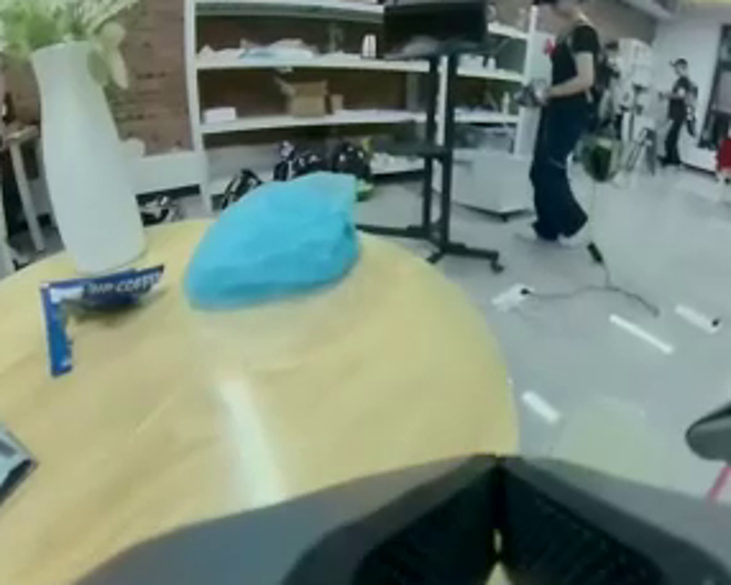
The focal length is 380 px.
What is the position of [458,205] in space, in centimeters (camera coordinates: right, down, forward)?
(68.3, -66.0, 280.2)

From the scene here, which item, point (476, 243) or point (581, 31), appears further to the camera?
point (476, 243)

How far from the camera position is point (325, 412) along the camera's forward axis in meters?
0.246

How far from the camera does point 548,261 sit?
193.2cm

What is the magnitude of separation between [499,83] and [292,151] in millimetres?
2430

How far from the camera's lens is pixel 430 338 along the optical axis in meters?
0.299

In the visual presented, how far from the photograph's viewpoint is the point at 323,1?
2.351 m

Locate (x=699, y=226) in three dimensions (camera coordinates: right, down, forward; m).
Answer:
(2.679, -0.532, 2.331)

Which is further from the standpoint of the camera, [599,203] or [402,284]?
[599,203]

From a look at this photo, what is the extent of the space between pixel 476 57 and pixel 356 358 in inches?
151.94

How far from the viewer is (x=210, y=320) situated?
342 millimetres

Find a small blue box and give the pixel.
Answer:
(95, 297)

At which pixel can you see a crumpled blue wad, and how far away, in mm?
(274, 243), 338 mm

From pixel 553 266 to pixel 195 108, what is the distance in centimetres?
246.8

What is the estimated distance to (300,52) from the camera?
2.527 m

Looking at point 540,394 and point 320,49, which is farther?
point 320,49

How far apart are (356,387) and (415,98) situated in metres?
3.787

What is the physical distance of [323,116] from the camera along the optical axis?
273.3 cm

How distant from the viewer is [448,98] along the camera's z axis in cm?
151.1
